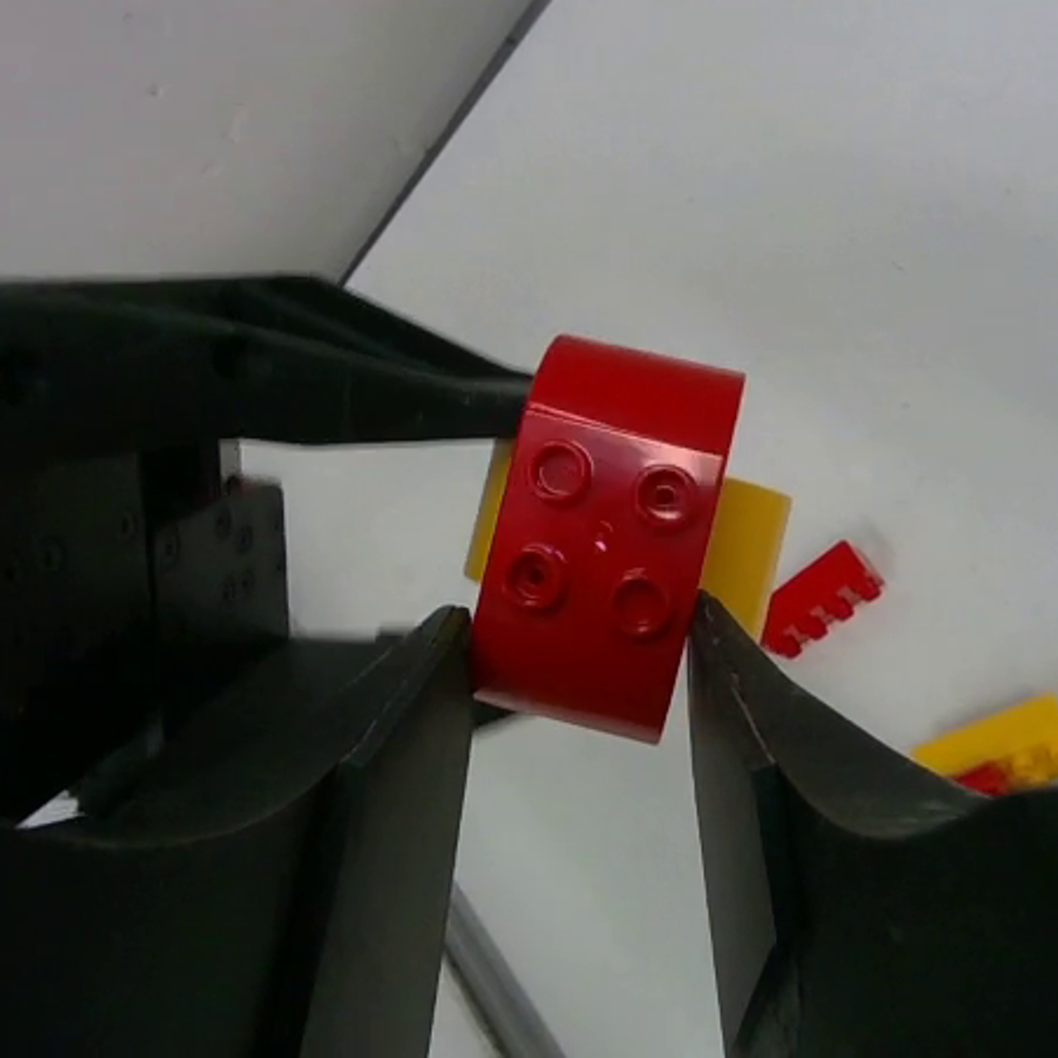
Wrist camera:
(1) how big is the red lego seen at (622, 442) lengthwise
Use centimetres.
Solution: 5.8
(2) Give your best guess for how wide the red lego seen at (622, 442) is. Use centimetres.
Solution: 3.1
